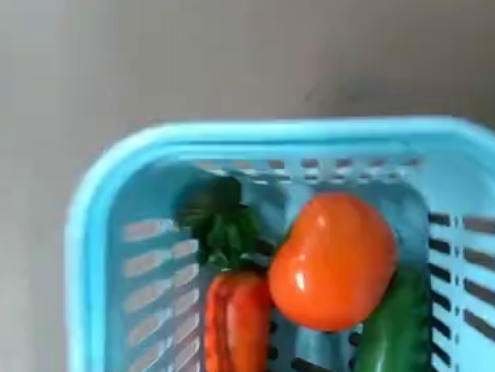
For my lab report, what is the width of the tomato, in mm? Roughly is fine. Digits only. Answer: 66
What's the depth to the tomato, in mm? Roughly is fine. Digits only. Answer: 279
